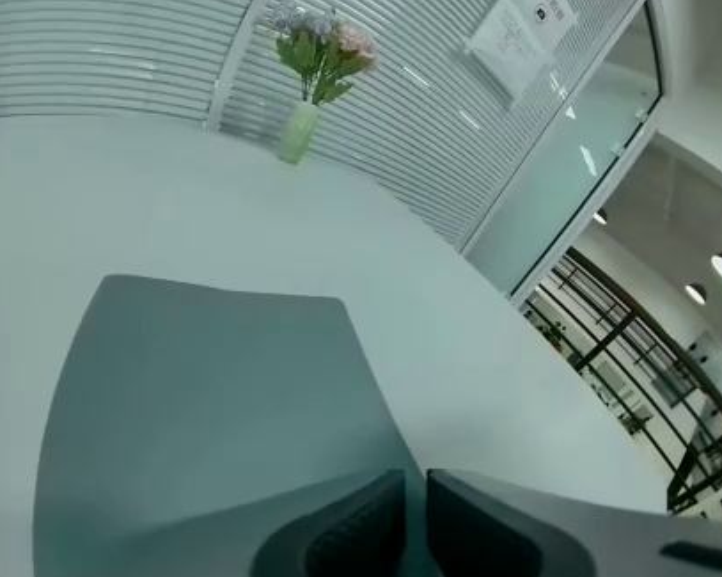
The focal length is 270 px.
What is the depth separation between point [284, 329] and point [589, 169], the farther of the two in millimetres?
1081
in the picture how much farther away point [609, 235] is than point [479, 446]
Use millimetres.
3935
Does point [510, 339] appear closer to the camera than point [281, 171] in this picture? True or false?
True.
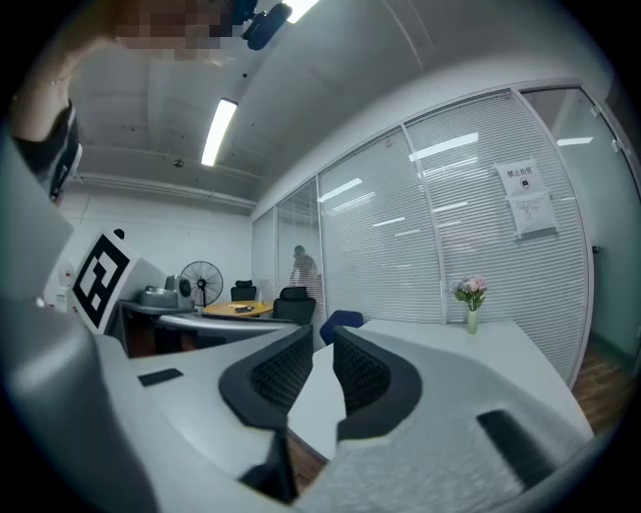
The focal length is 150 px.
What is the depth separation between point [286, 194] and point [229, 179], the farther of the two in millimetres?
780
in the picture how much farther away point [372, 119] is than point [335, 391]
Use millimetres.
828
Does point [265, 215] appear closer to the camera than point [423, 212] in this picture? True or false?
False.
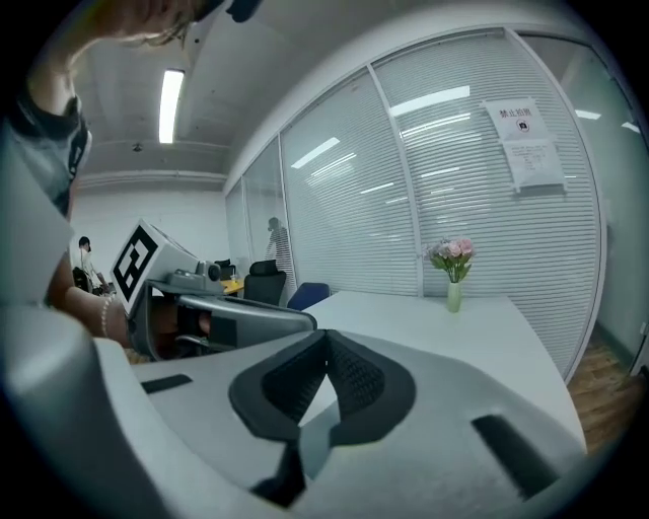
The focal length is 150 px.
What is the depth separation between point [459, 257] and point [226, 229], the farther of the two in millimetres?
2420
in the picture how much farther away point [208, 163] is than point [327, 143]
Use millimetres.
1492
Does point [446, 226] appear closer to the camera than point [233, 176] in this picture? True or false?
True.
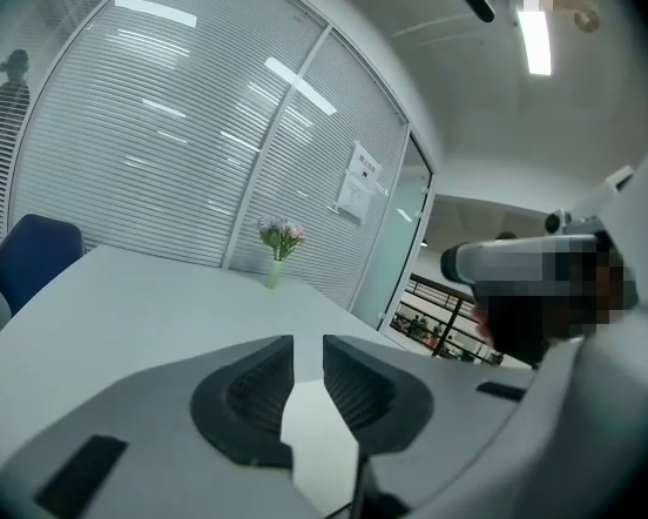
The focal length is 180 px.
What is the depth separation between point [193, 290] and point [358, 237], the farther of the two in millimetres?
847
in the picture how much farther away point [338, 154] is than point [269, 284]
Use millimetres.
228
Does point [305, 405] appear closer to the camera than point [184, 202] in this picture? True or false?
True.
